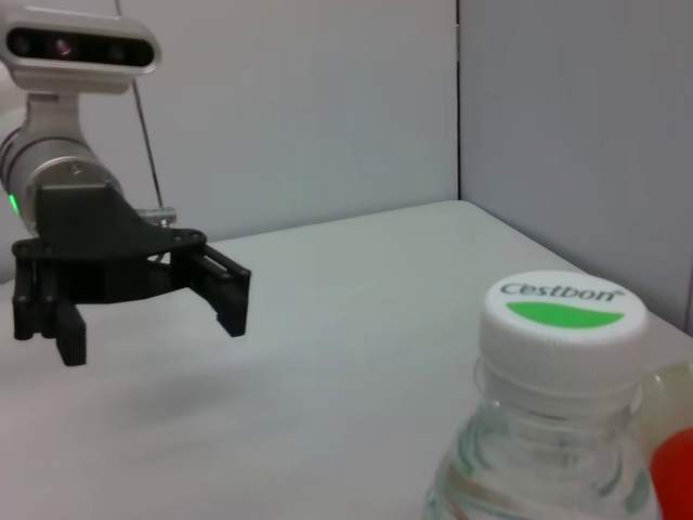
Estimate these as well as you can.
Please tell me the depth of pixel (30, 430) as seen from the camera. [centimeters]
The camera is 50.3 cm from pixel (30, 430).

how far is it pixel (674, 204) to pixel (251, 255)
[centimeters]
Looks like 45.8 cm.

Estimate the distance between the camera and pixel (251, 255). [centimeters]
I'd estimate 79.2 cm.

Say the depth of pixel (108, 328). [centimeters]
It's about 64.3 cm away.

Which of these two is further from the camera: pixel (207, 135), pixel (117, 397)?
Pixel (207, 135), I'd say.

Give me the depth of pixel (340, 375). [centimeters]
Estimated at 54.5 cm.

